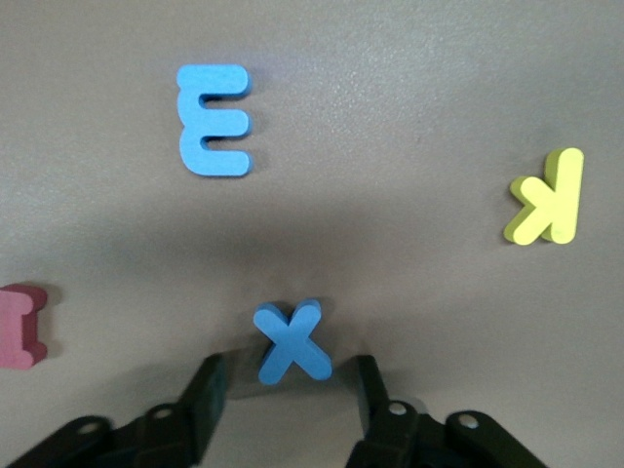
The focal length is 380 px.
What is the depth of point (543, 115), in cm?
13.3
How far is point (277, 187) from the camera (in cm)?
14.0
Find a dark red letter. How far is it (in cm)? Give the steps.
Pixel: (19, 327)
Edge pixels: (23, 285), (23, 370)
Span in the image = 370 - 285 = 85 px
Real span ≈ 3.5 cm
Depth = focal length · real span / span in the image = 380 · 3.5 / 85 = 15.6 cm
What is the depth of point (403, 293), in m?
0.15
